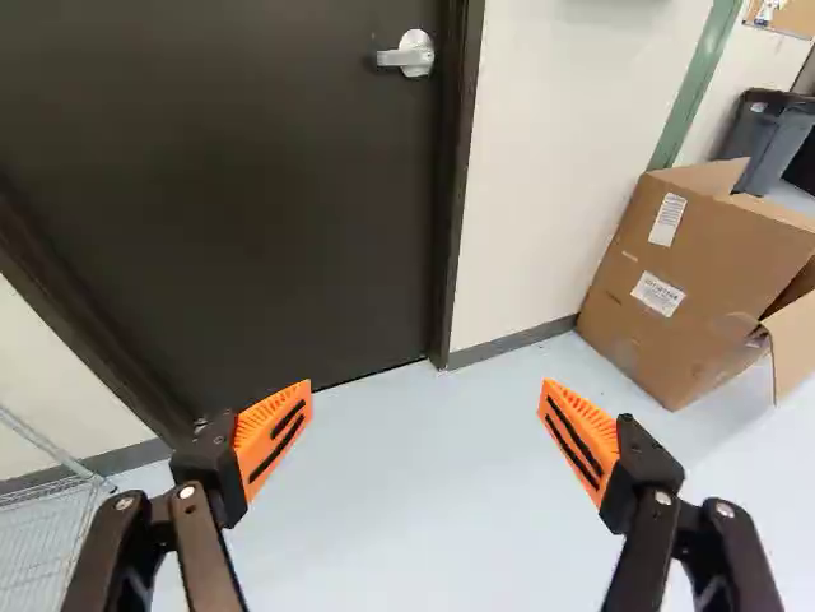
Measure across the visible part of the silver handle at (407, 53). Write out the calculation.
Real size ≈ 11.5 cm
Opposite edges: (376, 53), (433, 53)
Size in the image = 433 − 376 = 57 px
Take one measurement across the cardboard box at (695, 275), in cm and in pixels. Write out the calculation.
Real size ≈ 76.8 cm
Opposite edges: (695, 166), (695, 398)
Size in the image = 398 − 166 = 232 px
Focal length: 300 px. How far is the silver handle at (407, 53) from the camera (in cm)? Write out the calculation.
Depth = focal length × real size ÷ size in the image = 300 × 11.5 ÷ 57 = 60.5 cm
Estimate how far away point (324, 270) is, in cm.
88.2
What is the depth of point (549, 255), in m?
1.06
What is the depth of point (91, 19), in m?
0.48
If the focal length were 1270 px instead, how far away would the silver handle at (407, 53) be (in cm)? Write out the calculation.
Depth = focal length × real size ÷ size in the image = 1270 × 11.5 ÷ 57 = 256.2 cm
